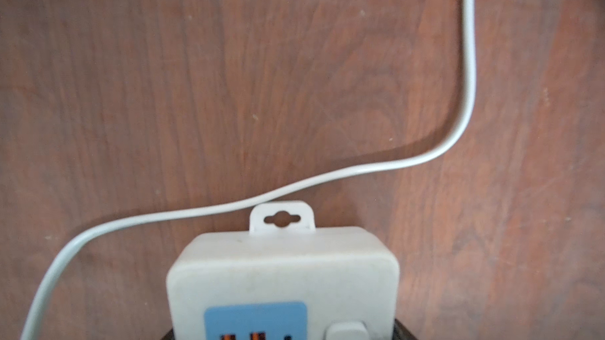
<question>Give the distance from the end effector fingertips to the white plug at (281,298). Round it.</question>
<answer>0.04 metres</answer>
